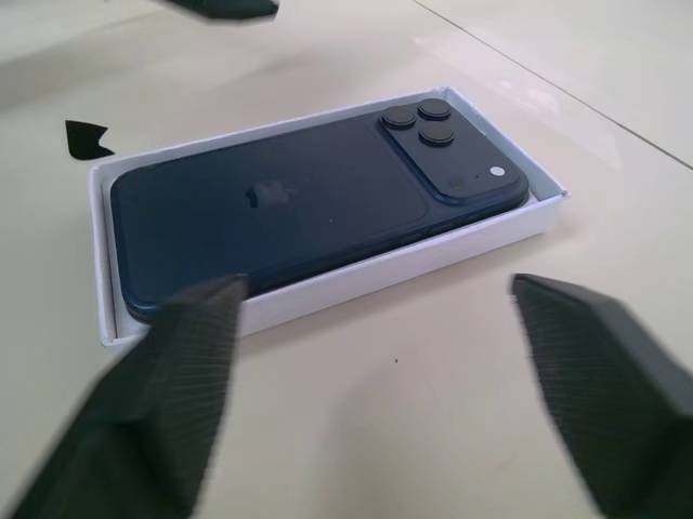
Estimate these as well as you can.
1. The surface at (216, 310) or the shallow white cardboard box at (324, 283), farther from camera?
The shallow white cardboard box at (324, 283) is deeper.
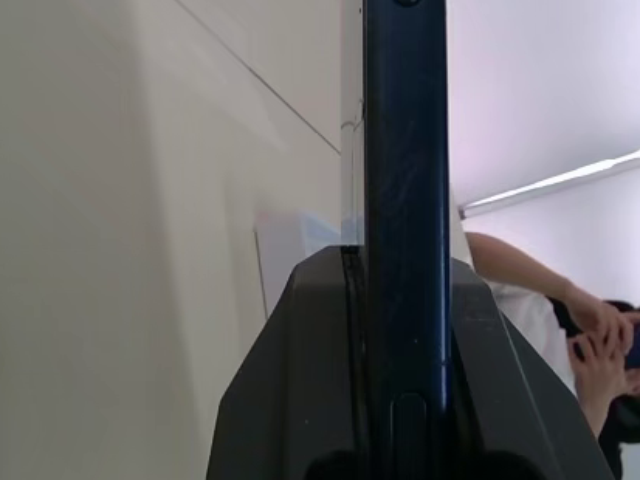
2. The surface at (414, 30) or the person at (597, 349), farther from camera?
The person at (597, 349) is deeper.
